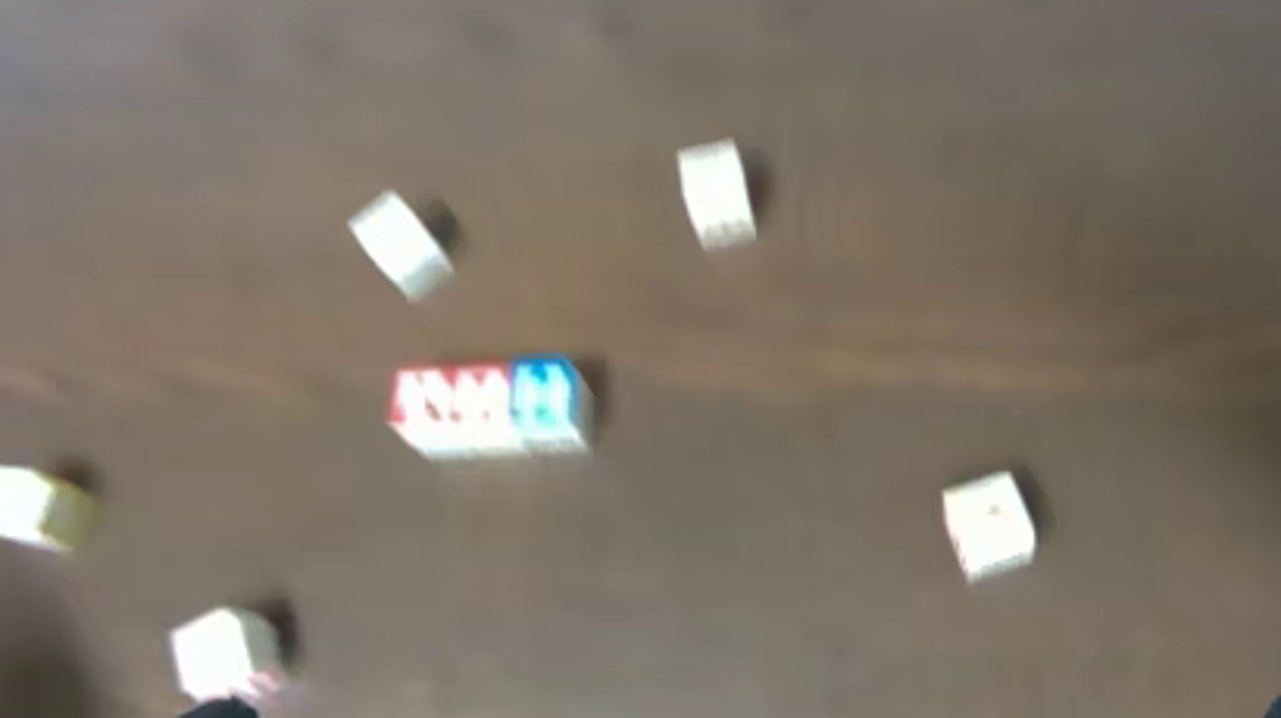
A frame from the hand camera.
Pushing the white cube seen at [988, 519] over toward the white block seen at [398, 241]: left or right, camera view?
left
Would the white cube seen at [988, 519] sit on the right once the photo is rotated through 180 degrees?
no
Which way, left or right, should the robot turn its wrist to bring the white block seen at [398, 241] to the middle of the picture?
left
